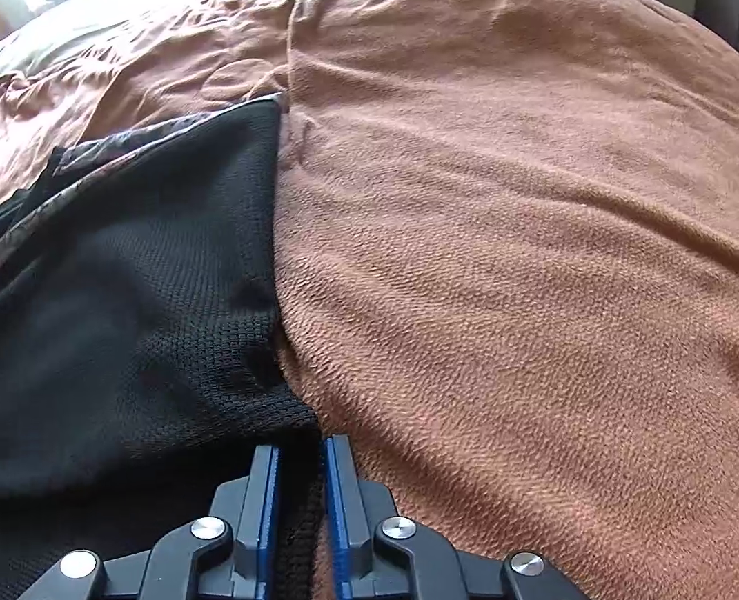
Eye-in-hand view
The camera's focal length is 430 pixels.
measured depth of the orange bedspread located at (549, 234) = 0.157 m
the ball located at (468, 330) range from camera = Ball not visible
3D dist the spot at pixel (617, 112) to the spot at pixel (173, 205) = 0.247 m
